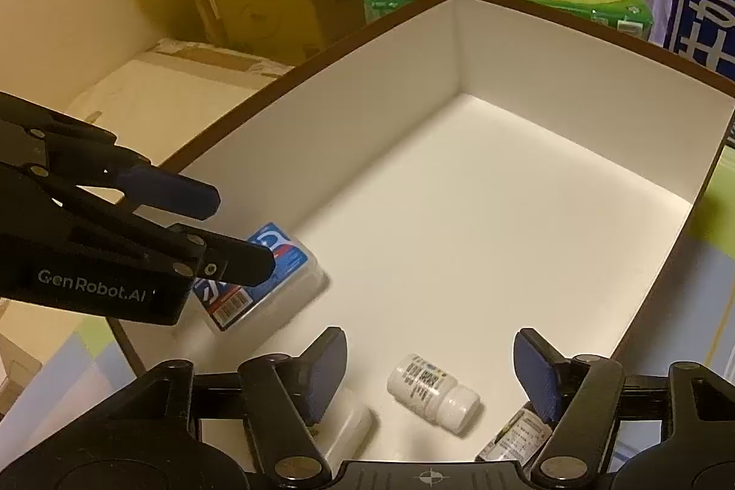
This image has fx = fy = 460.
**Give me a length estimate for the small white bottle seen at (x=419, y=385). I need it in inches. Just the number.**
2.0

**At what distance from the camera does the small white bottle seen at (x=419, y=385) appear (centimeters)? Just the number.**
23.7

